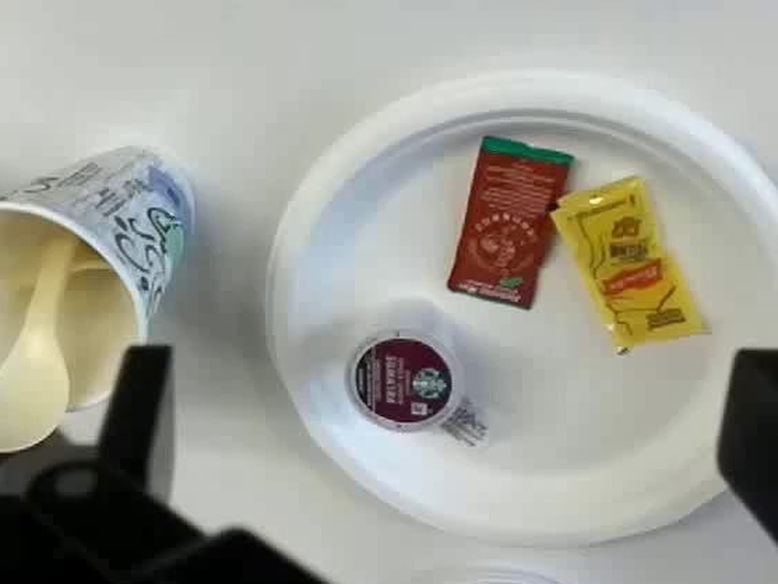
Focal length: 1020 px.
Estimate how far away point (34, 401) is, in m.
0.38
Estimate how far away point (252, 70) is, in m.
0.43
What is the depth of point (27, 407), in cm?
38.2
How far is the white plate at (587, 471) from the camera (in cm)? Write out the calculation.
Actual size ≈ 22.0 cm
Edge pixels: (400, 509), (664, 98)
Apparent size = √((664 − 400)² + (509 − 98)²) = 488 px
Depth = focal length × actual size ÷ apparent size = 1020 × 22.0 ÷ 488 = 46.0 cm
